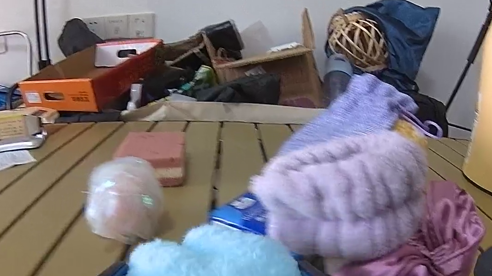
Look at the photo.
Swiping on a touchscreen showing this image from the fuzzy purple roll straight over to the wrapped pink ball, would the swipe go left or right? left
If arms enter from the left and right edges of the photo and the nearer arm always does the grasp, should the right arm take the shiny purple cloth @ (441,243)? yes
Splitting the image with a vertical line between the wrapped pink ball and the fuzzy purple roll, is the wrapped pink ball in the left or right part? left
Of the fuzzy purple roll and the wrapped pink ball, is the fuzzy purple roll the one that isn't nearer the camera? no
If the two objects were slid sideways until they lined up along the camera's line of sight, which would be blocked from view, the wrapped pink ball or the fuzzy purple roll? the wrapped pink ball
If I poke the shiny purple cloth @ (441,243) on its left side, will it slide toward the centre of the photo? no
